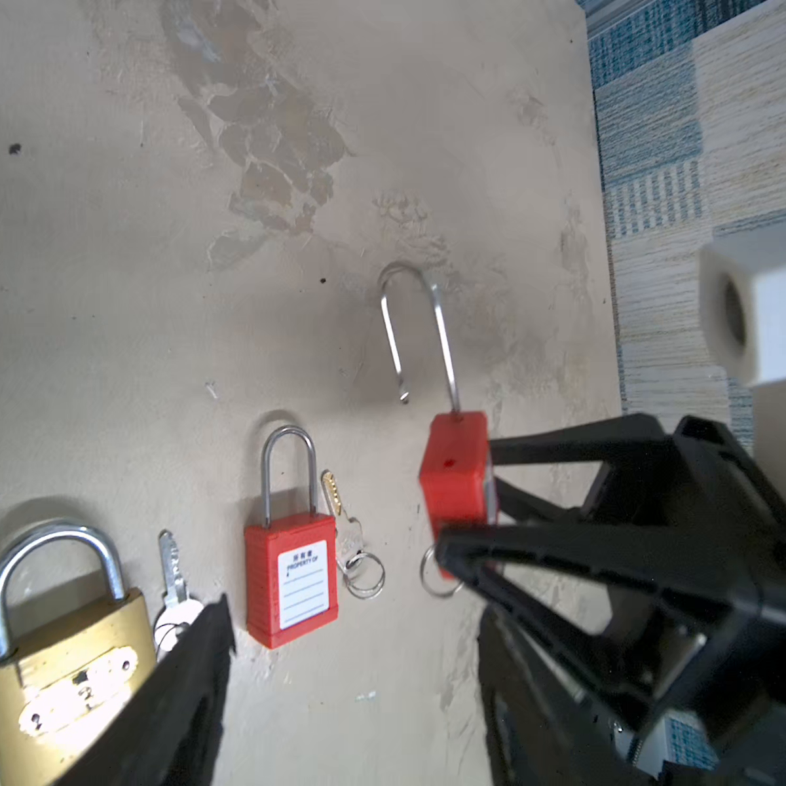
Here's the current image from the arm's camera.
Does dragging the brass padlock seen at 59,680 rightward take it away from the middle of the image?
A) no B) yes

A)

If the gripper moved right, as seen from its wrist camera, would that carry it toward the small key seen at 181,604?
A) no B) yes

A)

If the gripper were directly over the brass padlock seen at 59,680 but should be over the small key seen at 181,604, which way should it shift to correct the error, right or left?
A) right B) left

A)

